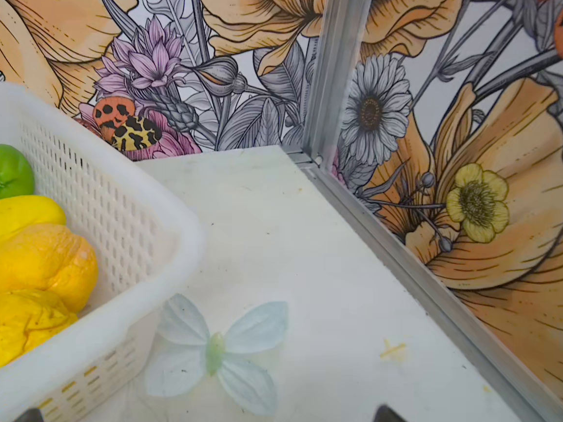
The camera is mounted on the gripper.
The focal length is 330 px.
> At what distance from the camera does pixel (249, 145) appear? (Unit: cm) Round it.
51 centimetres
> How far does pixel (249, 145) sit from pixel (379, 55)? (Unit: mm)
192 millimetres
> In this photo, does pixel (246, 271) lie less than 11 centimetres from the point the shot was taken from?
no
